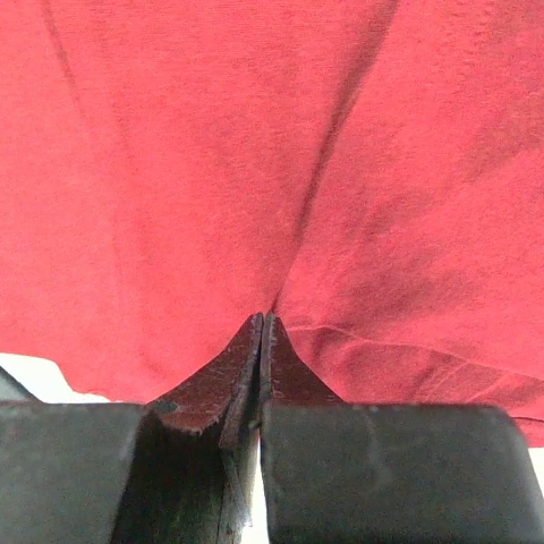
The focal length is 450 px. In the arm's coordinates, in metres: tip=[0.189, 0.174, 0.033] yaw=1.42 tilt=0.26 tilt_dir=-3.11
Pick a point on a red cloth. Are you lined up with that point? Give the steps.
Red cloth: at (141, 175)
Where the gripper would land: (268, 288)
Error right in the picture ≈ -0.040 m
Error up in the picture ≈ 0.044 m
Picture right, in the arm's axes = (cos(yaw), sin(yaw)) = (cos(1.42), sin(1.42)) = (0.150, 0.989)
Picture up, in the arm's axes = (-sin(yaw), cos(yaw)) = (-0.989, 0.150)
Move = error right × picture right + error up × picture up = -0.040 × (0.150, 0.989) + 0.044 × (-0.989, 0.150) = (-0.050, -0.033) m
Goal = tip + move = (0.189, 0.174) + (-0.050, -0.033) = (0.139, 0.141) m
Distance to move = √((-0.050)² + (-0.033)²) = 0.060 m
Lined up (within 0.02 m)? 0.060 ≥ 0.02, so no
